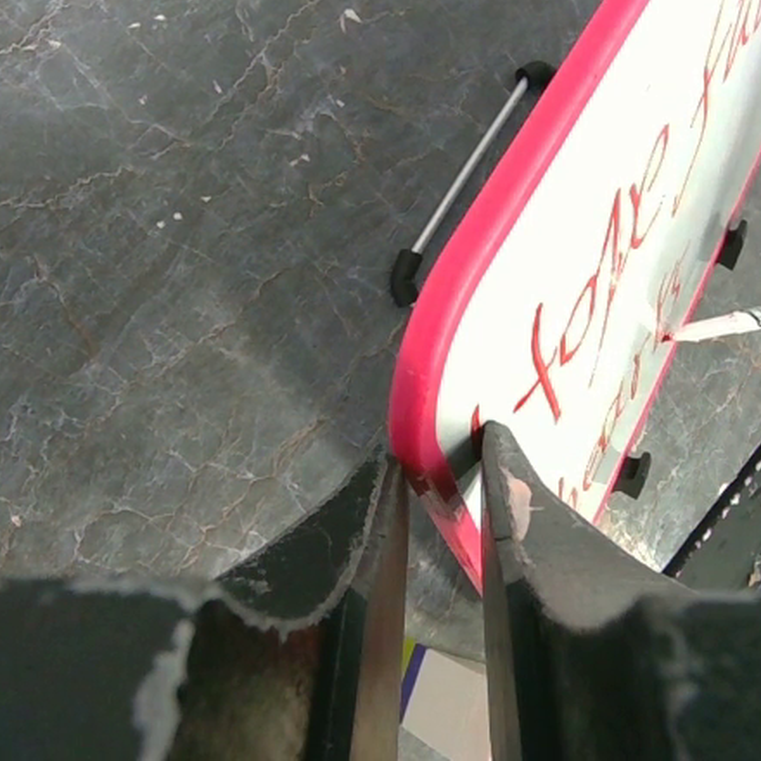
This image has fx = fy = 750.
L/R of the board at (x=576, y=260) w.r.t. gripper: Right
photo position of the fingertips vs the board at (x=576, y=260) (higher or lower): Lower
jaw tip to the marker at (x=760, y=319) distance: 9.0 inches
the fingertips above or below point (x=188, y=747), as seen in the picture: Above
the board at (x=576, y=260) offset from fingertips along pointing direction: 1.4 inches
